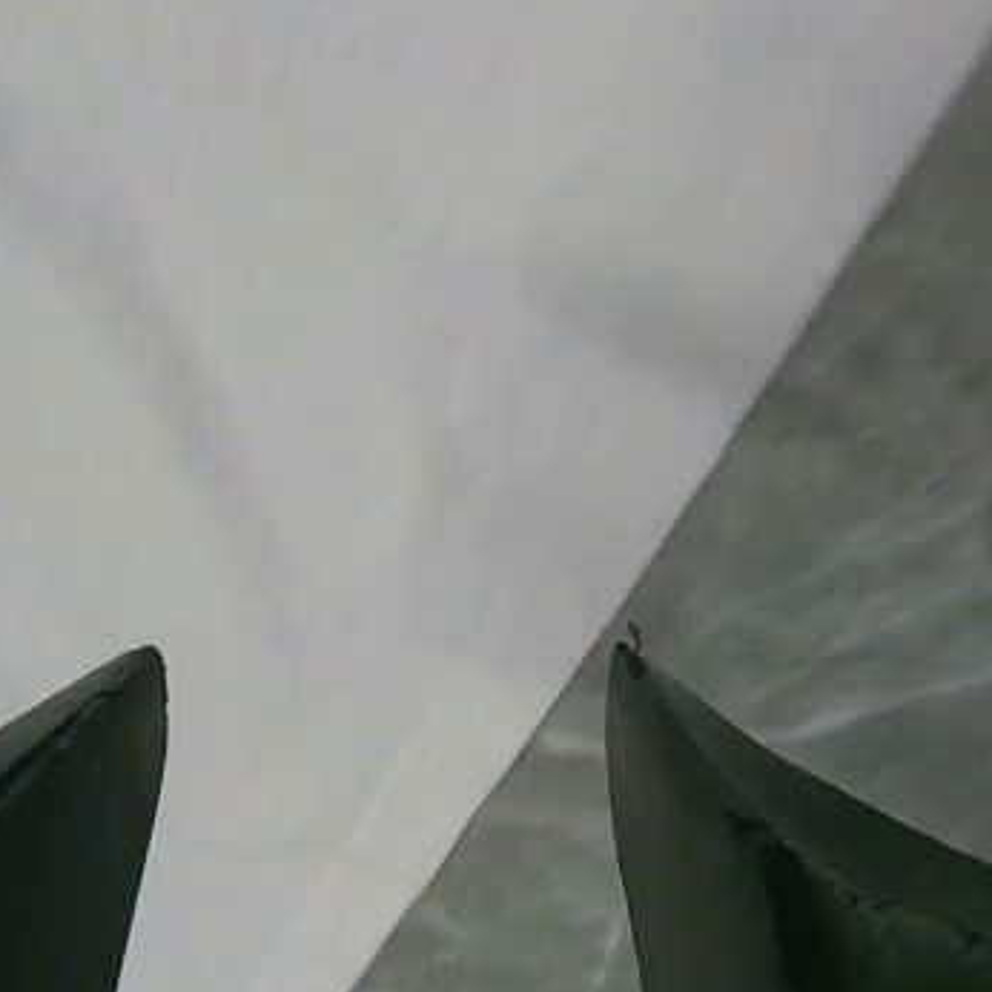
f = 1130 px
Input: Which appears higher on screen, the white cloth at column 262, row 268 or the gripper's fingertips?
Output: The white cloth at column 262, row 268.
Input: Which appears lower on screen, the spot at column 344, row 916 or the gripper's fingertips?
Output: The spot at column 344, row 916.
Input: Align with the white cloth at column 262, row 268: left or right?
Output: Left.
